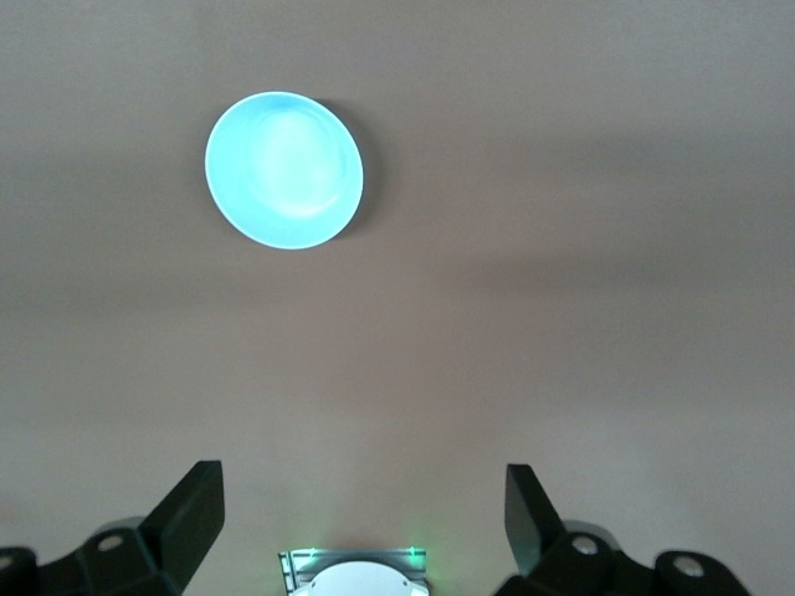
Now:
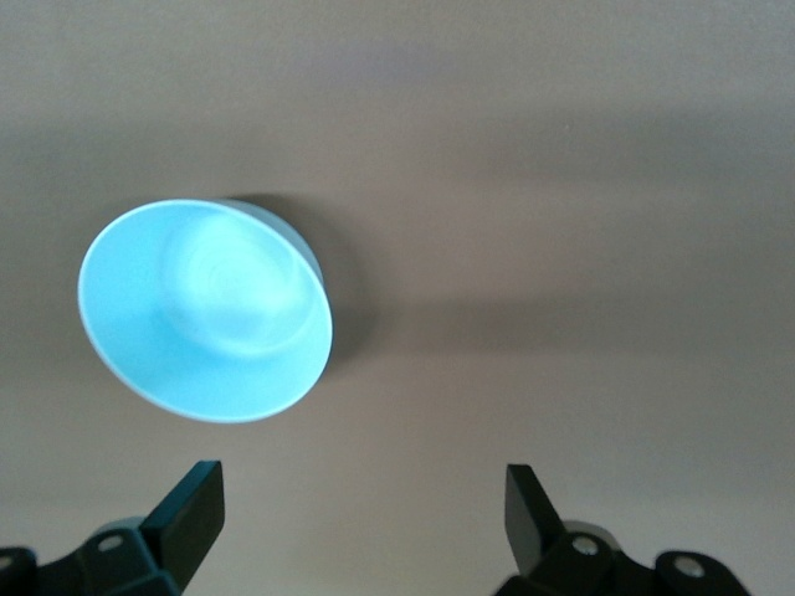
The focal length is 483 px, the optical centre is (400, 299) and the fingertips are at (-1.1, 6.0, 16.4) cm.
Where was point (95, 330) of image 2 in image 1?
[211, 177]
